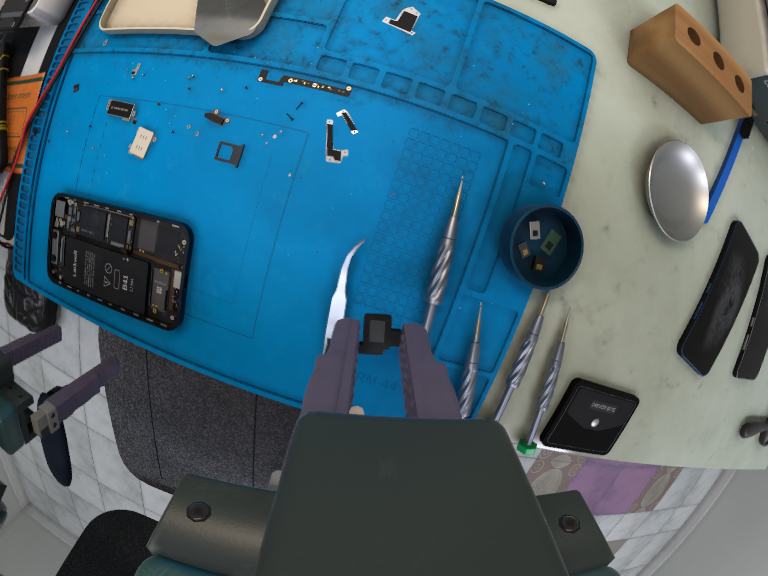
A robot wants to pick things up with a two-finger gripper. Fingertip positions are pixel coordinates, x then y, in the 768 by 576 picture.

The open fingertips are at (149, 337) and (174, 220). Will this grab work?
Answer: No

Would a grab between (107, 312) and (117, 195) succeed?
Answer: Yes

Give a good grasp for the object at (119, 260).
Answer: [[105, 311], [116, 195]]

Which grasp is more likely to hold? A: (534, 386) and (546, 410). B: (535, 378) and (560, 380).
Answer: B

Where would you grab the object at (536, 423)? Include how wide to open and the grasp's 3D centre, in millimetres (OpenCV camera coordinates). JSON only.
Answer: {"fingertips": [[526, 386], [562, 389]], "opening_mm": 33, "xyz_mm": [119, 74, 234]}

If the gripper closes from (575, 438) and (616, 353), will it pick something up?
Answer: No

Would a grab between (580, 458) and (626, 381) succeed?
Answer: Yes

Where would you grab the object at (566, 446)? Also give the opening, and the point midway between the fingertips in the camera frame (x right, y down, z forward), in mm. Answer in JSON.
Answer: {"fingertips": [[567, 455], [611, 377]], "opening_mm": 79, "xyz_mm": [172, 109, 244]}

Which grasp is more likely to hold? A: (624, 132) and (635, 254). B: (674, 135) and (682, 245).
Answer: B

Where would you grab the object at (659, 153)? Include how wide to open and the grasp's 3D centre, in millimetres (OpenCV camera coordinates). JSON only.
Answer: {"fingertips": [[667, 134], [674, 246]], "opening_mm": 90, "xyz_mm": [228, -77, 202]}

